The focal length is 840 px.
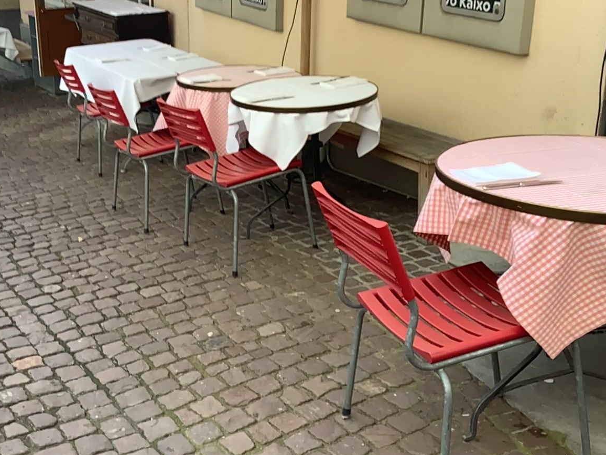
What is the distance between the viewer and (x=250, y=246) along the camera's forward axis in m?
4.06

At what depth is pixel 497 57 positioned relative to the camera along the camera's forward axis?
397 centimetres

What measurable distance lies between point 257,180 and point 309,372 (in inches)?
49.1

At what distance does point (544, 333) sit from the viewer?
2087 mm

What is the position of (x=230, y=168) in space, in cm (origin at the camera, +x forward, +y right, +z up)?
(387, -34, 27)

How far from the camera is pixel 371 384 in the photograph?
2731mm

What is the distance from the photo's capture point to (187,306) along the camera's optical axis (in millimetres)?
3433

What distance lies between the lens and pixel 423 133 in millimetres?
4632

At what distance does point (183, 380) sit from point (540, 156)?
1.36m

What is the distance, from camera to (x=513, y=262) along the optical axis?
6.85ft

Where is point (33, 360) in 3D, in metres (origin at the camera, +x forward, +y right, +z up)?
(2.97, -0.97, -0.48)

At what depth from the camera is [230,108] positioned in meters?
3.89

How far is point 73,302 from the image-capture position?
350cm

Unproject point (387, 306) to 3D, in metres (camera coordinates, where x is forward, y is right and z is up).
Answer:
(2.25, 0.22, -0.21)
